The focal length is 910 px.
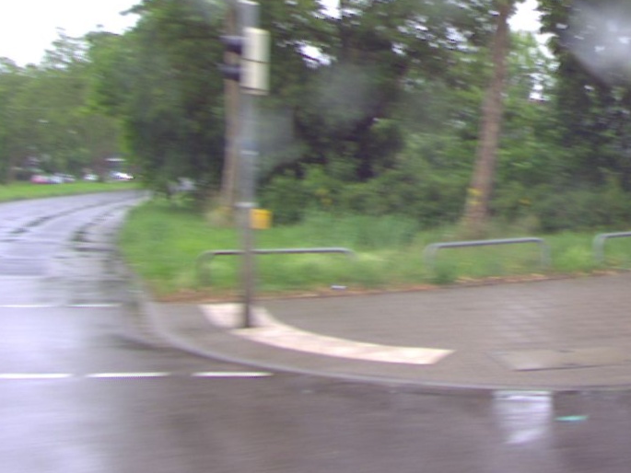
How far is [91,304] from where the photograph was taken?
11.6m

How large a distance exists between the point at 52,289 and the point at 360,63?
64.9 ft

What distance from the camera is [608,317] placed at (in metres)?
9.56

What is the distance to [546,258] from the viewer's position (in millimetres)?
13227

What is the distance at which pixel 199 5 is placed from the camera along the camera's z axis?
29.4m

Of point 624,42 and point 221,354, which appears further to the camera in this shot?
point 624,42

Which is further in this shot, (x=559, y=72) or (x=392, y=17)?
(x=392, y=17)

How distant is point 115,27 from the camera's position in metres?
36.5

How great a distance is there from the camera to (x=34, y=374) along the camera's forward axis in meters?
7.49

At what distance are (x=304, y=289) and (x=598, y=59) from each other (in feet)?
39.0

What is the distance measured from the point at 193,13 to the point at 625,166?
1389 centimetres

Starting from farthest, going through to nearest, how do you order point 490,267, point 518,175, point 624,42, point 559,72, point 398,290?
1. point 559,72
2. point 518,175
3. point 624,42
4. point 490,267
5. point 398,290

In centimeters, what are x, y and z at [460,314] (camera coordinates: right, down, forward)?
(159, 82, 997)

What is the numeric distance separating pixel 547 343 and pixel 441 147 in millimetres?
19838

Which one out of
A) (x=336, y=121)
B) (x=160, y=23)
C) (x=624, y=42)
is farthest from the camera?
(x=160, y=23)

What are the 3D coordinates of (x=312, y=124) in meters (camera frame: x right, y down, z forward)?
(0.00, -3.23, 27.90)

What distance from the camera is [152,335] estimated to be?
9.42m

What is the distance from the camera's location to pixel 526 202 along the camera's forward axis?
2078 cm

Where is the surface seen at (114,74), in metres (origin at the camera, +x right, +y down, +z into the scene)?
(-7.18, -5.81, 36.01)

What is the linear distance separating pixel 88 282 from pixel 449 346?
6.99 meters

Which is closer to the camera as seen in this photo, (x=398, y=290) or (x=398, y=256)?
(x=398, y=290)

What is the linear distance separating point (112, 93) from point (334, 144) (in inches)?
535

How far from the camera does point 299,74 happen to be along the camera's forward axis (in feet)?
94.9
